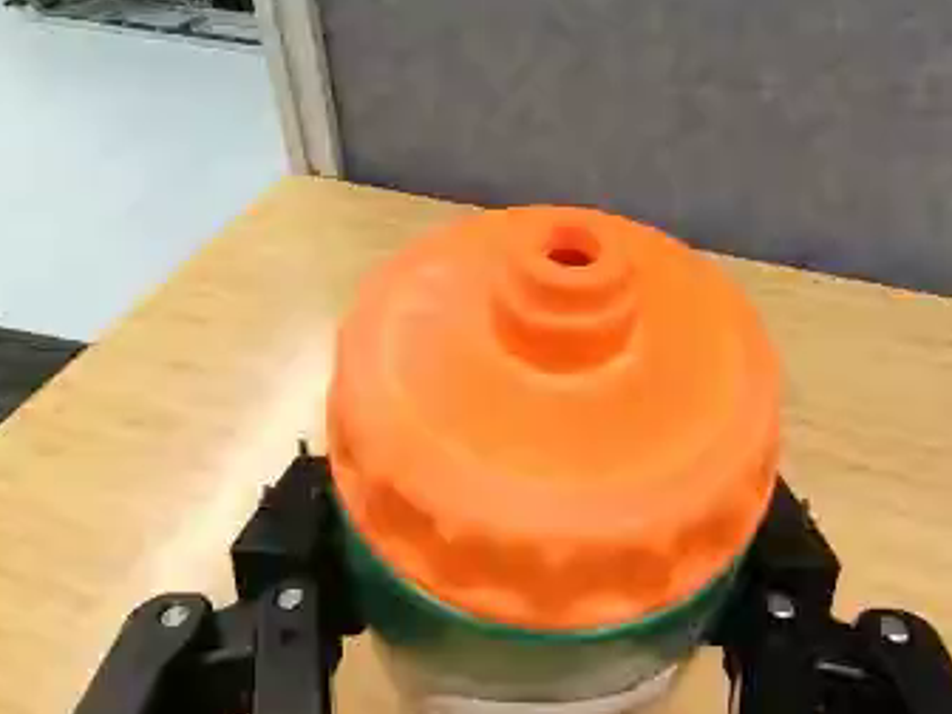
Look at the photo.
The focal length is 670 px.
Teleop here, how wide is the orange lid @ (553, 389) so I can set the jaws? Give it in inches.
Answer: 2.5 in.
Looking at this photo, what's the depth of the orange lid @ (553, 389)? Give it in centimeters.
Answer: 8.9 cm.
